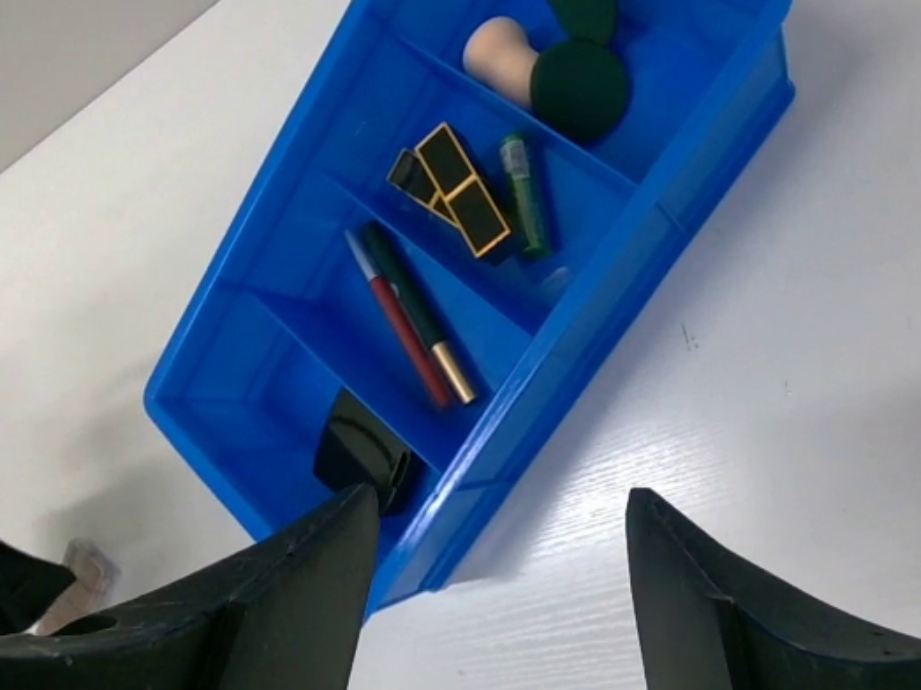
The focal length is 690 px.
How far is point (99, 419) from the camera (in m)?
0.546
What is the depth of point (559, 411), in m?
0.366
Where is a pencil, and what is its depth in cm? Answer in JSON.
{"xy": [379, 286], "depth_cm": 41.3}
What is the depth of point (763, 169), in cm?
34.0
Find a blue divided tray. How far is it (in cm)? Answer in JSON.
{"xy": [277, 368], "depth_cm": 45.9}
